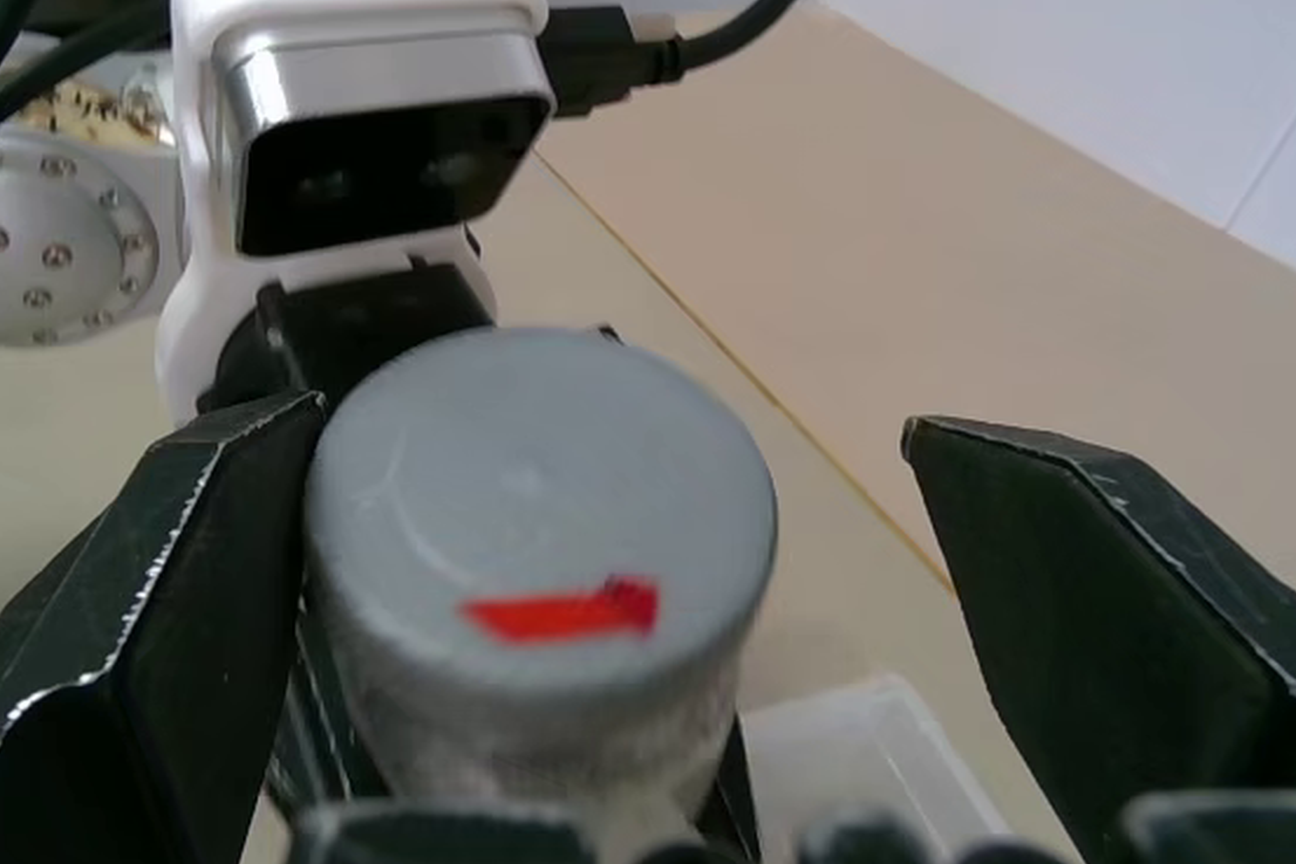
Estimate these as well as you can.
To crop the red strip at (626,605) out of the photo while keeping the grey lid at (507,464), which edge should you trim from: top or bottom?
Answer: bottom
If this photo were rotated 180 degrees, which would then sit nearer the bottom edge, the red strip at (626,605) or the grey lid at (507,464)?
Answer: the grey lid
